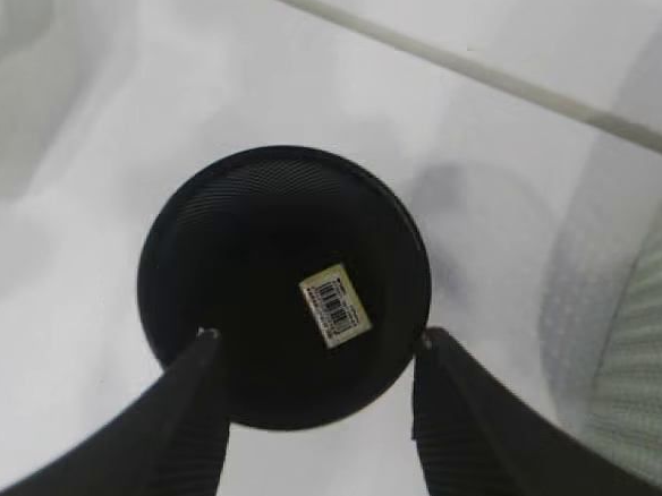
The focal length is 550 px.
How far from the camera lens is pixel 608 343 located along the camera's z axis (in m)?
0.257

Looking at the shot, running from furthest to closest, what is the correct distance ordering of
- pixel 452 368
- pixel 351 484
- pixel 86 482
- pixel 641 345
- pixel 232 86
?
pixel 232 86 > pixel 351 484 > pixel 641 345 > pixel 452 368 > pixel 86 482

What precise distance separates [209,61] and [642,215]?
0.224 meters

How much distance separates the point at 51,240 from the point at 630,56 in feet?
0.976

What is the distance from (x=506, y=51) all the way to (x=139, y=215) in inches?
7.83

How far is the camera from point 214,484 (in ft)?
0.349

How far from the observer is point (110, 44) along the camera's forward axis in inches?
10.98

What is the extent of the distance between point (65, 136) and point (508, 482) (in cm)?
26.6

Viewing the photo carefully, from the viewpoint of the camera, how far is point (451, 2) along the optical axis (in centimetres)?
28.5

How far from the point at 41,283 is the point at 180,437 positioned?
0.207 meters

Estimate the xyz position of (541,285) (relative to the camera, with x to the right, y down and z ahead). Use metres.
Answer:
(0.098, 0.018, 0.262)

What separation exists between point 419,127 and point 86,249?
0.558 ft

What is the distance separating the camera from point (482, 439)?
0.078 meters

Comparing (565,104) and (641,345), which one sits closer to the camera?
(641,345)

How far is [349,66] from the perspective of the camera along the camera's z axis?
0.278 meters

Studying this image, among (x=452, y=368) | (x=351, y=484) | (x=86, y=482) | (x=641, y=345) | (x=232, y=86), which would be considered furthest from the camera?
(x=232, y=86)

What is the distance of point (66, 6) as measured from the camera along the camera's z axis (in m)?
0.283

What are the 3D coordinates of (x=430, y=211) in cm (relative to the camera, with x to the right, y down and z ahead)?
(4.8, -1.8, 26.7)

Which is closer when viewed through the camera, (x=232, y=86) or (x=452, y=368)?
(x=452, y=368)

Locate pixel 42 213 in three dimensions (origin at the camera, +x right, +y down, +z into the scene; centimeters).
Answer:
(-13.7, -1.6, 26.4)

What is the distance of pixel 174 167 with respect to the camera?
0.268 meters

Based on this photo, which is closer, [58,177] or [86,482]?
[86,482]

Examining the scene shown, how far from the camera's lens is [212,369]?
101 millimetres
